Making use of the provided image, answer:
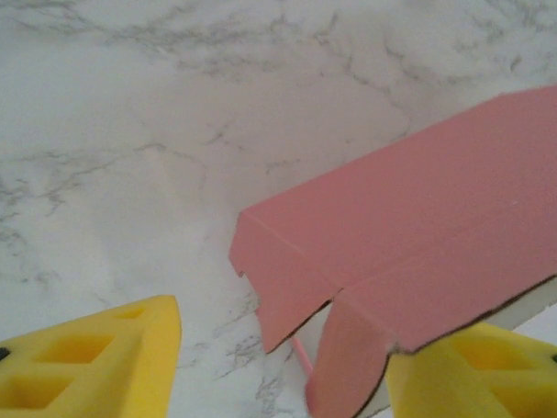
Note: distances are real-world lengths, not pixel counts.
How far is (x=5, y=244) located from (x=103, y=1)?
6.60 inches

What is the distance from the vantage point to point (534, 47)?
285mm

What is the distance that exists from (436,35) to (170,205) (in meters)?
0.235

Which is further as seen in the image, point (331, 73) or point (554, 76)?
point (554, 76)

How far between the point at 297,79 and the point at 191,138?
85 millimetres

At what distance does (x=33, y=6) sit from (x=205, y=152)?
0.145 metres

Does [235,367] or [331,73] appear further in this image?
[331,73]

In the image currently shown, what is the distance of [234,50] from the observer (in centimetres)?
24.5

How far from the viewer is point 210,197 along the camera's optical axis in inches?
9.07

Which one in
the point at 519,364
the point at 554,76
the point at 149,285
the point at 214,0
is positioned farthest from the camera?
the point at 554,76

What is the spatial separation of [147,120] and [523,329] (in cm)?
29.4

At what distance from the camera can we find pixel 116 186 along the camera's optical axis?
22.2cm

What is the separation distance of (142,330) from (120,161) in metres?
0.177

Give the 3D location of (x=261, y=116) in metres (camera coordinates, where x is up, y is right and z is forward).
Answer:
(0.063, -0.011, 0.242)

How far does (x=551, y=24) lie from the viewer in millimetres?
291

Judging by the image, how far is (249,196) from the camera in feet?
0.769

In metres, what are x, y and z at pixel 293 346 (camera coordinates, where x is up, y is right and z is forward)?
(-0.087, 0.009, 0.227)

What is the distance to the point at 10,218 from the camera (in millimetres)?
210

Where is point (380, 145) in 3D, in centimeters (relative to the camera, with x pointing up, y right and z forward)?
(4.5, 7.2, 25.3)

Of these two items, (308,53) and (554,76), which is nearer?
(308,53)

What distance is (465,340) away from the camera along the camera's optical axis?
0.231ft

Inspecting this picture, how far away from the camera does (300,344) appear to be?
0.225m

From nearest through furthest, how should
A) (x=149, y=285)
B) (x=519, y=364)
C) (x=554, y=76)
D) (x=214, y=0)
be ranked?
(x=519, y=364), (x=149, y=285), (x=214, y=0), (x=554, y=76)
